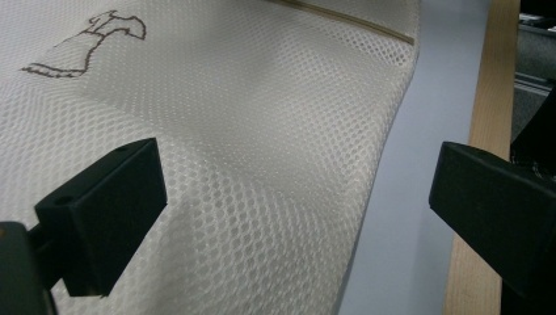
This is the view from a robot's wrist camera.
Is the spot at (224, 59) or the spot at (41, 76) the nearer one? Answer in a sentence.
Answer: The spot at (41, 76) is the nearer one.
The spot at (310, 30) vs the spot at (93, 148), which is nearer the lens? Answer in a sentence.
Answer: It's the spot at (93, 148).
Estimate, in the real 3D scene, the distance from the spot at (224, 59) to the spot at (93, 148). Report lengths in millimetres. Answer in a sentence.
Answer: I'd say 101mm.
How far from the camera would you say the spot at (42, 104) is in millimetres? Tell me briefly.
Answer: Roughly 143mm.
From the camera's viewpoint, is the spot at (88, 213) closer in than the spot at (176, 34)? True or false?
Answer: True.
